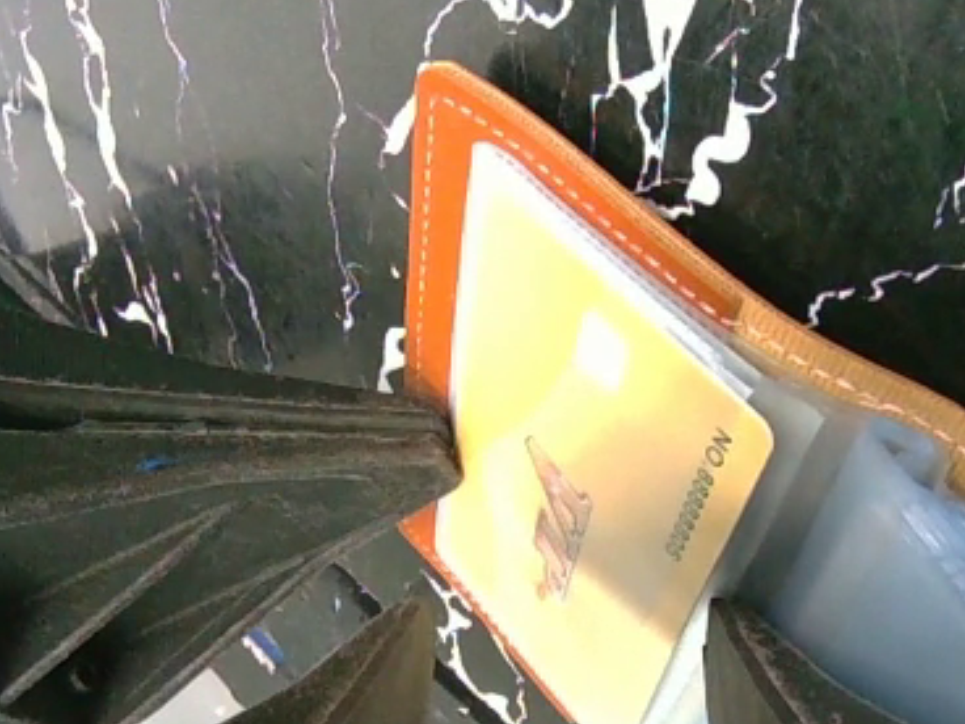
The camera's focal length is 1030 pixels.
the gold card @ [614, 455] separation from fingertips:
27 mm
